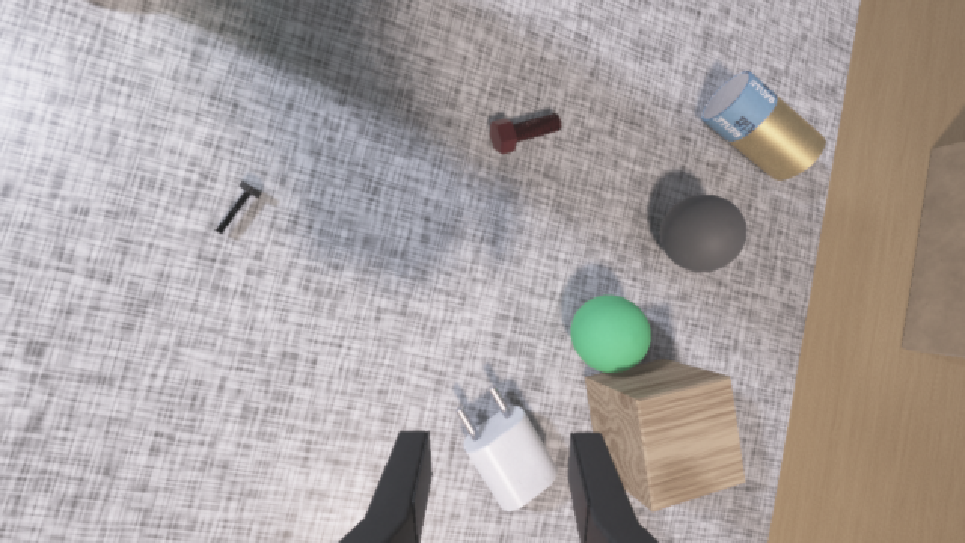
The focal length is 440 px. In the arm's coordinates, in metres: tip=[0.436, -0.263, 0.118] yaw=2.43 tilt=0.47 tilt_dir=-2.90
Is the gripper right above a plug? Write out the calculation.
Plug: at (508, 454)
Where the gripper would land: (445, 382)
Gap right in the picture ≈ 0.025 m
Gap up in the picture ≈ -0.030 m
Picture right, in the arm's axes = (cos(yaw), sin(yaw)) = (cos(2.43), sin(2.43)) = (-0.757, 0.653)
Picture up, in the arm's axes = (-sin(yaw), cos(yaw)) = (-0.653, -0.757)
Move = gap right * picture right + gap up * picture up = 0.025 * (-0.757, 0.653) + (-0.030) * (-0.653, -0.757) = (0.001, 0.039) m
Goal = tip + move = (0.436, -0.263) + (0.001, 0.039) = (0.437, -0.224) m
Length of the move = sqrt(0.001^2 + 0.039^2) = 0.039 m
Lined up (within 0.02 m)? 0.039 >= 0.02, so no
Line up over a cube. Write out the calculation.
Cube: at (668, 430)
Where the gripper would land: (445, 382)
Gap right in the picture ≈ 0.094 m
Gap up in the picture ≈ -0.015 m
Picture right, in the arm's axes = (cos(yaw), sin(yaw)) = (cos(2.43), sin(2.43)) = (-0.757, 0.653)
Picture up, in the arm's axes = (-sin(yaw), cos(yaw)) = (-0.653, -0.757)
Move = gap right * picture right + gap up * picture up = 0.094 * (-0.757, 0.653) + (-0.015) * (-0.653, -0.757) = (-0.061, 0.073) m
Goal = tip + move = (0.436, -0.263) + (-0.061, 0.073) = (0.375, -0.190) m
Length of the move = sqrt((-0.061)^2 + 0.073^2) = 0.095 m
Already lined up (within 0.02 m)? 0.095 >= 0.02, so no
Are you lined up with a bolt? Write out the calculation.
Bolt: at (238, 204)
Where the gripper would land: (445, 382)
Gap right in the picture ≈ -0.096 m
Gap up in the picture ≈ 0.087 m
Picture right, in the arm's axes = (cos(yaw), sin(yaw)) = (cos(2.43), sin(2.43)) = (-0.757, 0.653)
Picture up, in the arm's axes = (-sin(yaw), cos(yaw)) = (-0.653, -0.757)
Move = gap right * picture right + gap up * picture up = -0.096 * (-0.757, 0.653) + 0.087 * (-0.653, -0.757) = (0.016, -0.129) m
Goal = tip + move = (0.436, -0.263) + (0.016, -0.129) = (0.452, -0.392) m
Length of the move = sqrt(0.016^2 + (-0.129)^2) = 0.130 m
Lined up (within 0.02 m)? 0.130 >= 0.02, so no
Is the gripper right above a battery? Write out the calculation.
Battery: at (763, 127)
Where the gripper would land: (445, 382)
Gap right in the picture ≈ 0.173 m
Gap up in the picture ≈ 0.139 m
Picture right, in the arm's axes = (cos(yaw), sin(yaw)) = (cos(2.43), sin(2.43)) = (-0.757, 0.653)
Picture up, in the arm's axes = (-sin(yaw), cos(yaw)) = (-0.653, -0.757)
Move = gap right * picture right + gap up * picture up = 0.173 * (-0.757, 0.653) + 0.139 * (-0.653, -0.757) = (-0.222, 0.008) m
Goal = tip + move = (0.436, -0.263) + (-0.222, 0.008) = (0.214, -0.255) m
Length of the move = sqrt((-0.222)^2 + 0.008^2) = 0.222 m
Lined up (within 0.02 m)? 0.222 >= 0.02, so no
